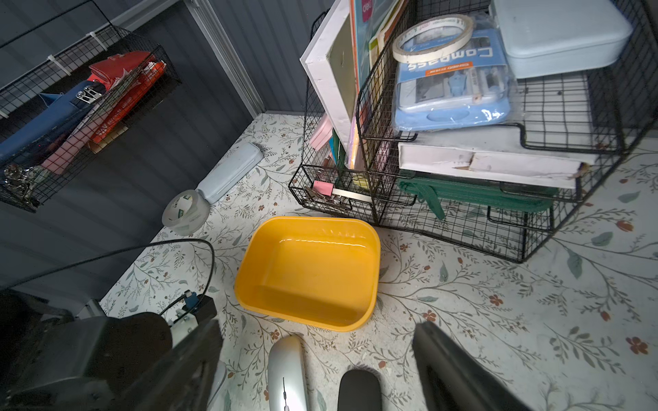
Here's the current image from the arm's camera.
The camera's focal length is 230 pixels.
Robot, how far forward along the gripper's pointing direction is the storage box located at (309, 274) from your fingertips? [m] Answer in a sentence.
In the pointing direction, the distance still to close between the jaws and the storage box located at (309, 274) is 0.268 m.
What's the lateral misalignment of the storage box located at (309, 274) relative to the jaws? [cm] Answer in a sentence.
The lateral offset of the storage box located at (309, 274) from the gripper fingertips is 2.3 cm to the left.
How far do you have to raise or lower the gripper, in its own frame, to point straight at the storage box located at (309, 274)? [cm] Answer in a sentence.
The gripper's vertical error to the storage box located at (309, 274), expressed in its own frame, is 21.9 cm down.
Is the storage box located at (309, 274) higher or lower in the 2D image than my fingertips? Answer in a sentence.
The storage box located at (309, 274) is higher in the 2D image.
